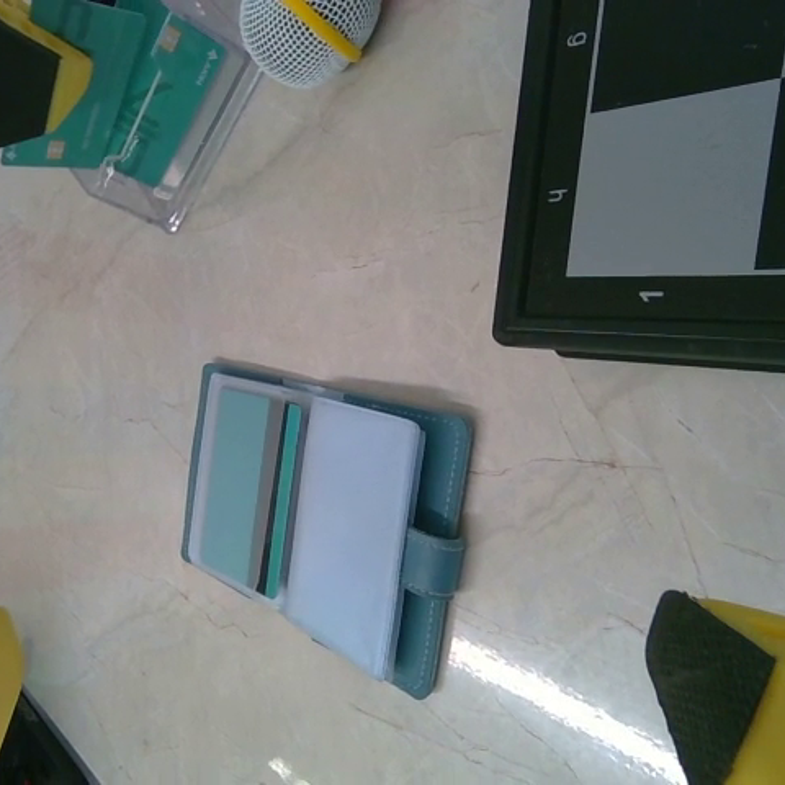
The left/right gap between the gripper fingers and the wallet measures 0.003 metres to the left.
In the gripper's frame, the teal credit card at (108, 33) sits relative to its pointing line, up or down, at 0.093 metres up.
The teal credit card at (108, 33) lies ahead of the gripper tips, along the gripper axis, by 0.282 metres.
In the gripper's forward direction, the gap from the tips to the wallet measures 0.144 metres.
